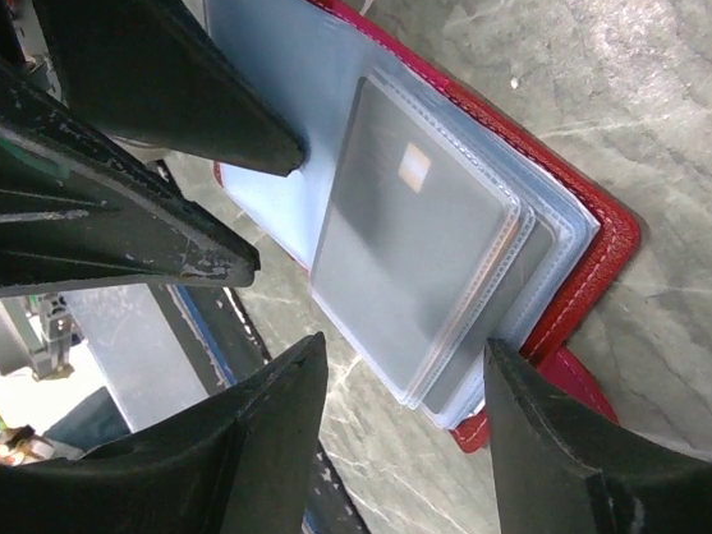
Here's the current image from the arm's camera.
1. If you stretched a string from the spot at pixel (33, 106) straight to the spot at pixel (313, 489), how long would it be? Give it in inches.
The distance is about 10.1in.
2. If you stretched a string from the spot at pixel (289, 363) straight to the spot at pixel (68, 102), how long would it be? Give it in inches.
The distance is about 4.7in.
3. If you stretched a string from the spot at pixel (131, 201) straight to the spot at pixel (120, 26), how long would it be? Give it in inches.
The distance is about 2.3in.
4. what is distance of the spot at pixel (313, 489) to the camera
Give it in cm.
31.7cm, roughly.
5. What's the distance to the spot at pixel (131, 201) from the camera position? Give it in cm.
Maybe 13.7cm.
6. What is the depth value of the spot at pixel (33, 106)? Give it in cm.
That's 12.1cm.
